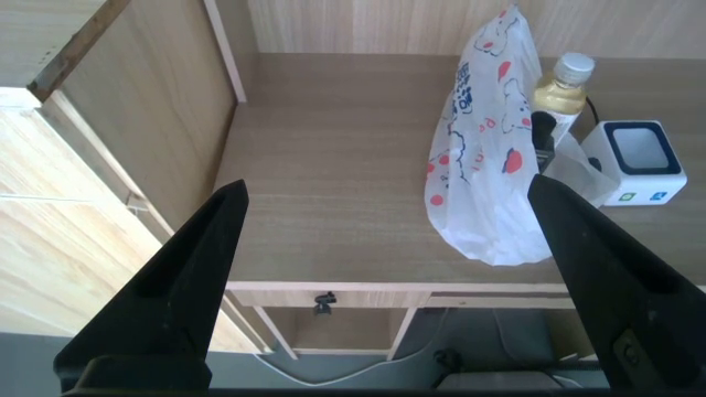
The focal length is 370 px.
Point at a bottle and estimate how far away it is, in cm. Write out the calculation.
Pixel: (559, 93)
Edges: (539, 79), (583, 108)
Span in pixels = sqrt((583 - 539)**2 + (108 - 79)**2) = 53 px
Actual span ~ 6.2 cm
Distance from the camera = focal length * actual span / span in pixels = 370 * 6.2 / 53 = 43.3 cm
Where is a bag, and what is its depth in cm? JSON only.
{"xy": [481, 169], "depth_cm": 44.1}
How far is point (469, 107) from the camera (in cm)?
48.4
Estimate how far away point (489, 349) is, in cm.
108.7
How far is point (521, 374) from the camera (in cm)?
105.0
